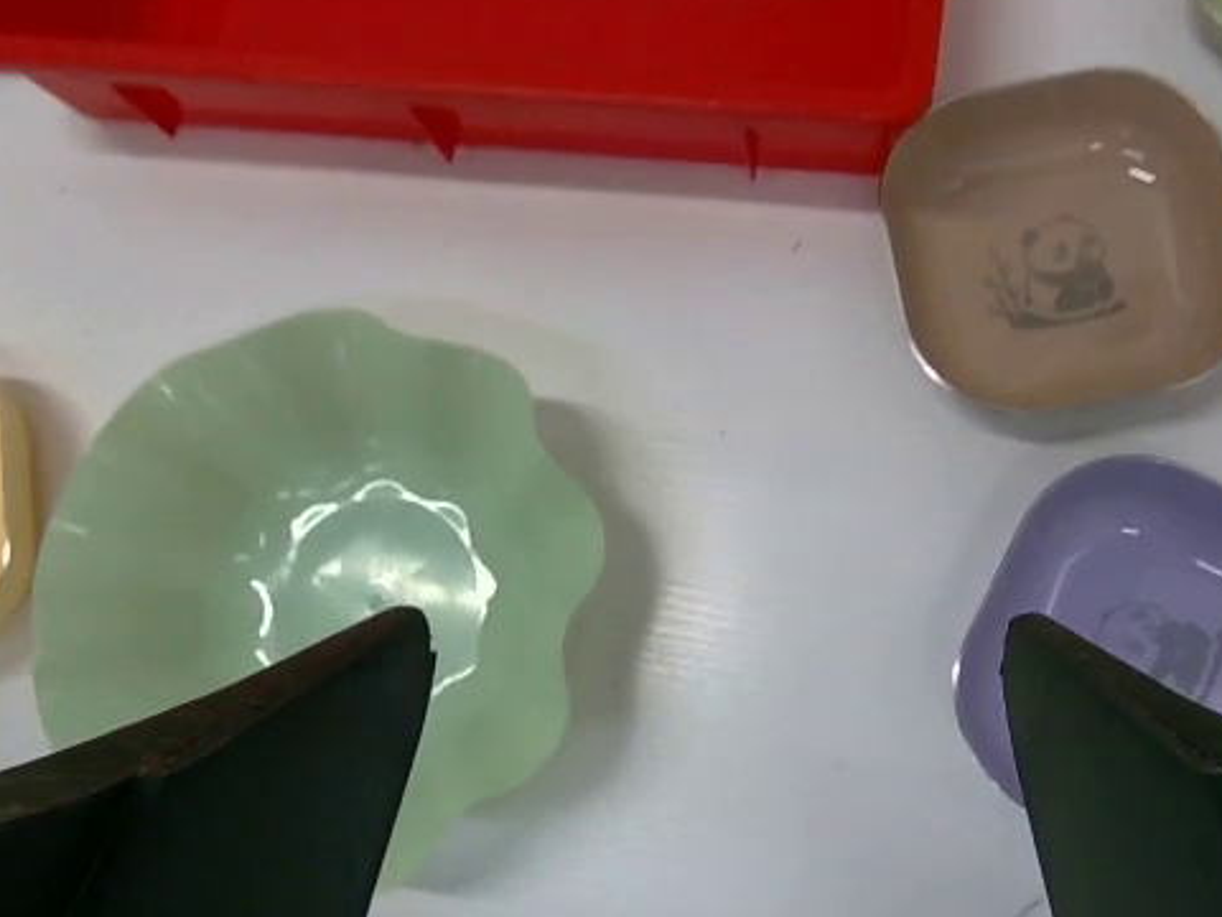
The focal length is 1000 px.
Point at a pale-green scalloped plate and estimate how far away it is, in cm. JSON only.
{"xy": [329, 467], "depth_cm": 44.7}
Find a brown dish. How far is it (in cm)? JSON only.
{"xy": [1075, 258], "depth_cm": 43.7}
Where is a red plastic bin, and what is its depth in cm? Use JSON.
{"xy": [754, 34], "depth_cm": 47.1}
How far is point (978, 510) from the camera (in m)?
0.420
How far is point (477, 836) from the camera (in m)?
0.413
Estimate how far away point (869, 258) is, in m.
0.447
